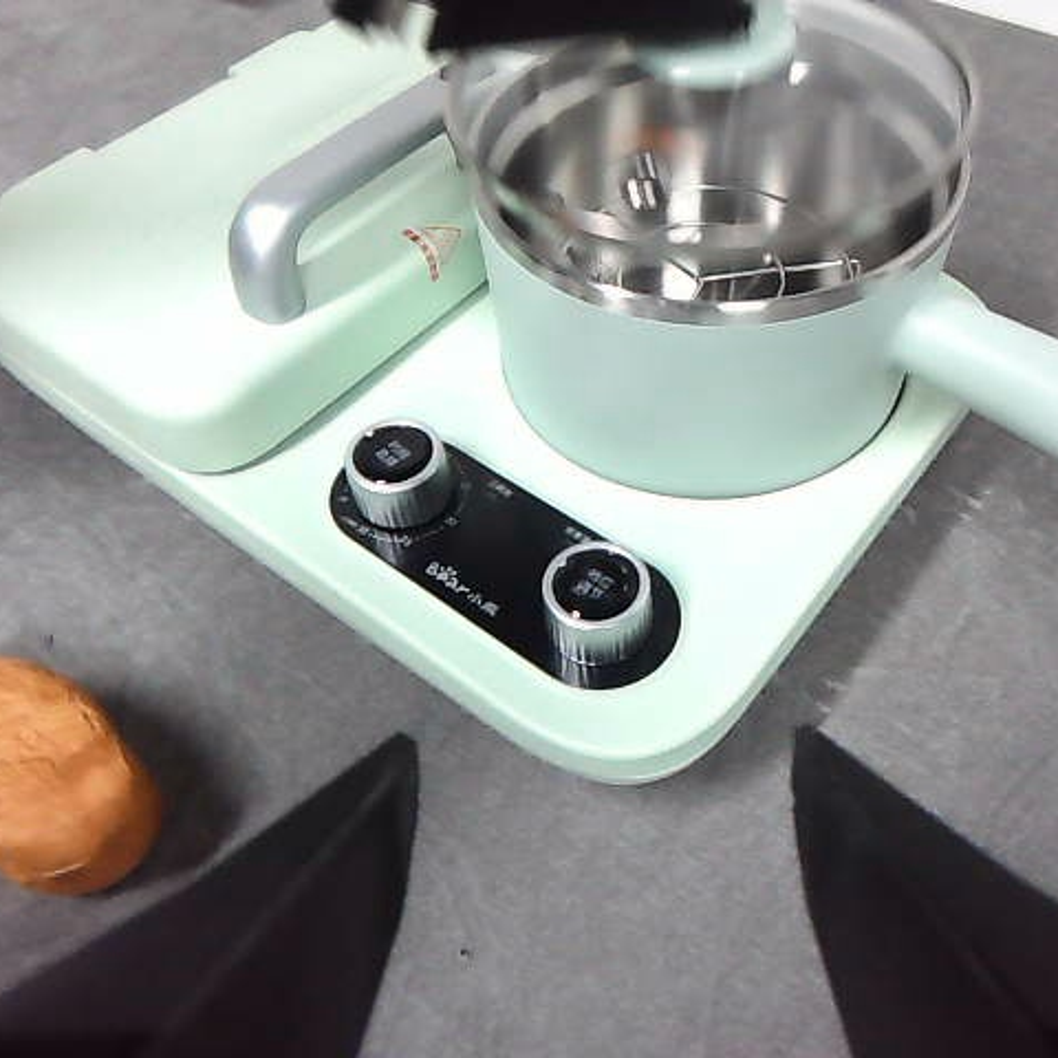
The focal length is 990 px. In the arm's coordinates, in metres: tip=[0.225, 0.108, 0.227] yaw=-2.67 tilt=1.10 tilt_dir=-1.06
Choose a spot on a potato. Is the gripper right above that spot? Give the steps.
Potato: at (7, 743)
Spot straight below the gripper: below the image
Gap right in the image ≈ -0.190 m
Gap up in the image ≈ 0.091 m
Image right, in the arm's axes = (cos(yaw), sin(yaw)) = (cos(-2.67), sin(-2.67)) = (-0.891, -0.454)
Image up, in the arm's axes = (-sin(yaw), cos(yaw)) = (0.454, -0.891)
Move = gap right × image right + gap up × image up = -0.190 × (-0.891, -0.454) + 0.091 × (0.454, -0.891) = (0.211, 0.005) m
New position = tip + move = (0.225, 0.108) + (0.211, 0.005) = (0.436, 0.113) m
Length of the move = √(0.211² + 0.005²) = 0.211 m
Lined up (within 0.02 m)? 0.211 ≥ 0.02, so no
